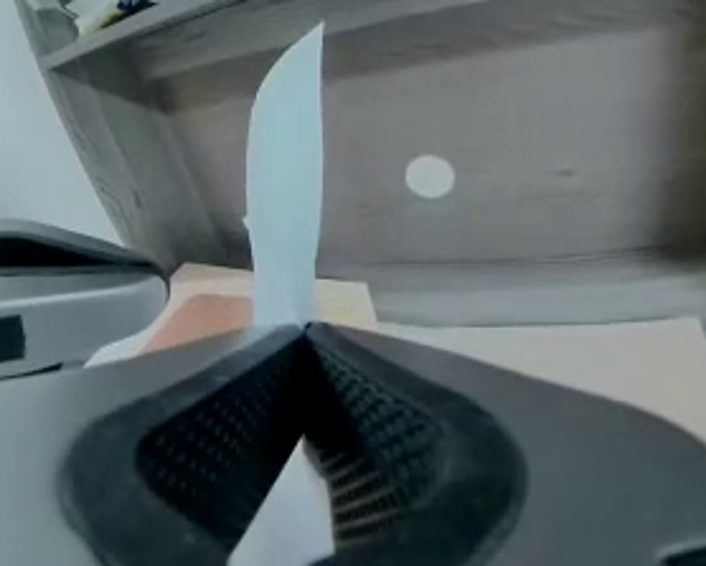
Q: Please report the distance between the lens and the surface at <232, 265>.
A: 56.6 cm
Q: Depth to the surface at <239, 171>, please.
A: 44.0 cm
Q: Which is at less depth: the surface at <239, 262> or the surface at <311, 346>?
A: the surface at <311, 346>
